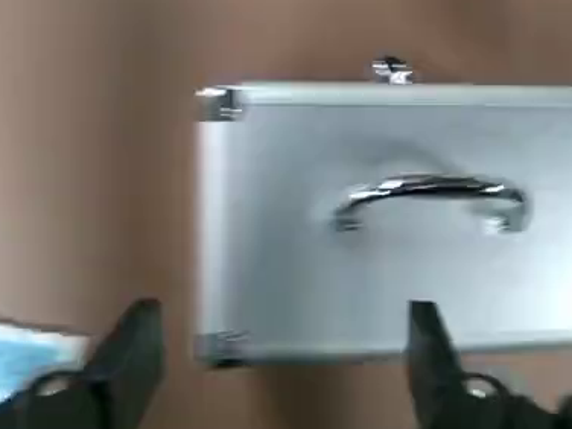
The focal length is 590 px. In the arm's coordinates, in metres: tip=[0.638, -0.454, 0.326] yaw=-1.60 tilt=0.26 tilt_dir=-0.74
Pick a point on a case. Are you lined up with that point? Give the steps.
Case: at (270, 215)
Where the gripper would land: (255, 244)
Error right in the image ≈ 0.008 m
Error up in the image ≈ 0.015 m
Image right, in the arm's axes = (cos(yaw), sin(yaw)) = (cos(-1.60), sin(-1.60)) = (-0.029, -1.000)
Image up, in the arm's axes = (-sin(yaw), cos(yaw)) = (1.000, -0.029)
Move = error right × image right + error up × image up = 0.008 × (-0.029, -1.000) + 0.015 × (1.000, -0.029) = (0.015, -0.008) m
Goal = tip + move = (0.638, -0.454) + (0.015, -0.008) = (0.653, -0.462) m
Distance to move = √(0.015² + (-0.008)²) = 0.017 m
Lined up (within 0.02 m)? 0.017 < 0.02, so yes
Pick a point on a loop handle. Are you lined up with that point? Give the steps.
Loop handle: at (431, 186)
Where the gripper would land: (255, 244)
Error right in the image ≈ 0.097 m
Error up in the image ≈ 0.031 m
Image right, in the arm's axes = (cos(yaw), sin(yaw)) = (cos(-1.60), sin(-1.60)) = (-0.029, -1.000)
Image up, in the arm's axes = (-sin(yaw), cos(yaw)) = (1.000, -0.029)
Move = error right × image right + error up × image up = 0.097 × (-0.029, -1.000) + 0.031 × (1.000, -0.029) = (0.028, -0.098) m
Goal = tip + move = (0.638, -0.454) + (0.028, -0.098) = (0.666, -0.552) m
Distance to move = √(0.028² + (-0.098)²) = 0.102 m
Lined up (within 0.02 m)? 0.102 ≥ 0.02, so no
